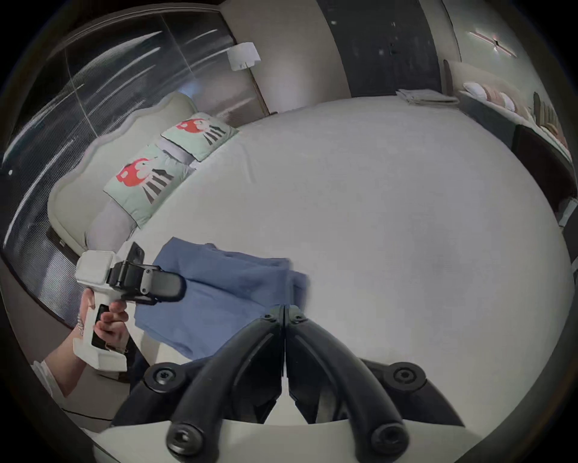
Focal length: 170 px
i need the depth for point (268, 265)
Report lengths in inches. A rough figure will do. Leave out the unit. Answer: 10
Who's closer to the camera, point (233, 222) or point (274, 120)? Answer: point (233, 222)
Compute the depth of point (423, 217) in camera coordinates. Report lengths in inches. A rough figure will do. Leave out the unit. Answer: 8
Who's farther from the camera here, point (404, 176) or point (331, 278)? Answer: point (404, 176)
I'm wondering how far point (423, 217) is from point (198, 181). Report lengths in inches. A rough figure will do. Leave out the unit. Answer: 29
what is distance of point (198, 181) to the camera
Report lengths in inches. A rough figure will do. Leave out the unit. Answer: 25
